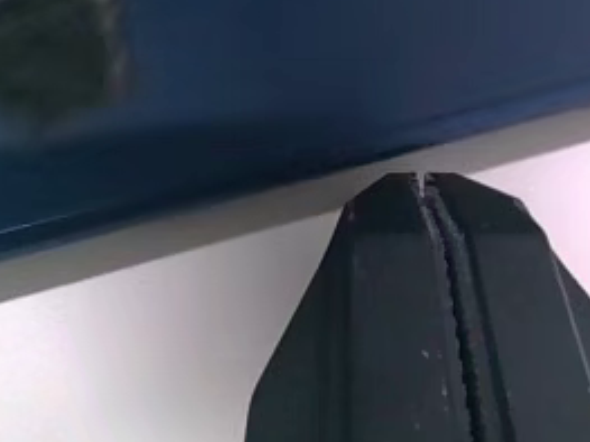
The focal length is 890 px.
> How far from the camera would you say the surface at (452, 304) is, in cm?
About 7.0 cm.
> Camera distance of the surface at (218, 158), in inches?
About 3.6 in.
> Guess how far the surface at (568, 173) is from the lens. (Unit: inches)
About 4.4 in.
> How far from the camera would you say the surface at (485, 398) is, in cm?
About 6.2 cm.
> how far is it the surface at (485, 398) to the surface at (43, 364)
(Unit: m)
About 0.057 m.
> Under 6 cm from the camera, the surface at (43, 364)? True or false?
False.
